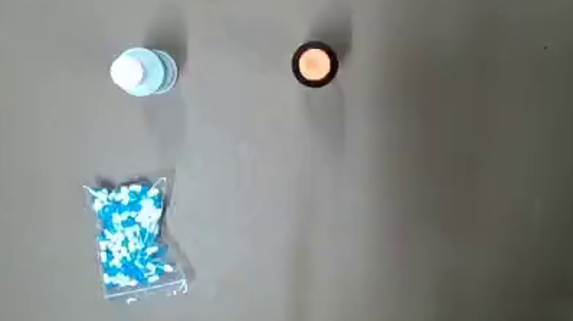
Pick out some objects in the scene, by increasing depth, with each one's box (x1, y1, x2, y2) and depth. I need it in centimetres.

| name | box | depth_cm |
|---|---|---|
| white bottle | [109, 48, 177, 96] | 50.3 |
| small black round container | [291, 40, 338, 88] | 50.7 |
| bag of blue-white capsules | [85, 177, 187, 302] | 61.6 |

